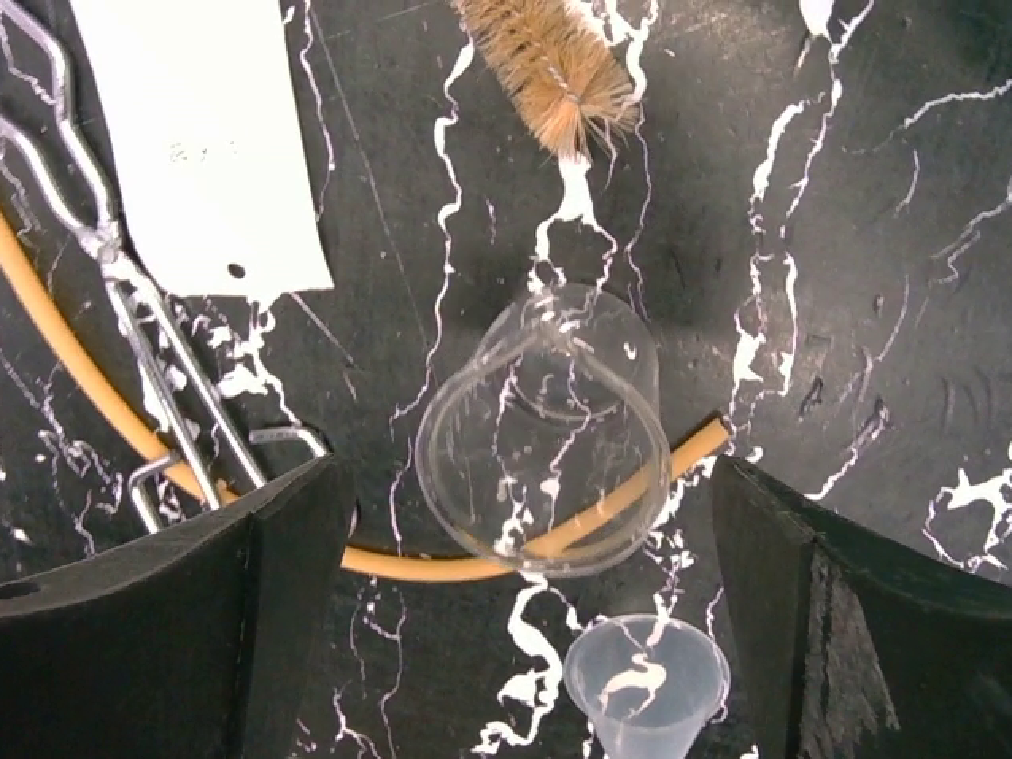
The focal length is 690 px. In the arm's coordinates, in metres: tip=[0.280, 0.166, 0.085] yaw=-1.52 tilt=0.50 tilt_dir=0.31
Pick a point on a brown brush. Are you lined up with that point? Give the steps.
Brown brush: pixel (548, 62)
Spot straight below the gripper: (567, 357)
Gap right in the image ≈ -0.003 m
Gap up in the image ≈ 0.082 m
Image right, in the arm's axes = (cos(yaw), sin(yaw)) = (cos(-1.52), sin(-1.52)) = (0.051, -0.999)
Image up, in the arm's axes = (-sin(yaw), cos(yaw)) = (0.999, 0.051)
Move = gap right · image right + gap up · image up = -0.003 · (0.051, -0.999) + 0.082 · (0.999, 0.051) = (0.082, 0.007) m
Target = tip + move = (0.280, 0.166) + (0.082, 0.007) = (0.362, 0.173) m
Distance to move = √(0.082² + 0.007²) = 0.082 m
Lined up (within 0.02 m)? 0.082 ≥ 0.02, so no
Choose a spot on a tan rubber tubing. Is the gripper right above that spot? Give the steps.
Tan rubber tubing: pixel (38, 313)
Spot straight below the gripper: (567, 357)
Gap right in the image ≈ -0.176 m
Gap up in the image ≈ 0.010 m
Image right, in the arm's axes = (cos(yaw), sin(yaw)) = (cos(-1.52), sin(-1.52)) = (0.051, -0.999)
Image up, in the arm's axes = (-sin(yaw), cos(yaw)) = (0.999, 0.051)
Move = gap right · image right + gap up · image up = -0.176 · (0.051, -0.999) + 0.010 · (0.999, 0.051) = (0.001, 0.176) m
Target = tip + move = (0.280, 0.166) + (0.001, 0.176) = (0.281, 0.342) m
Distance to move = √(0.001² + 0.176²) = 0.176 m
Lined up (within 0.02 m)? 0.176 ≥ 0.02, so no
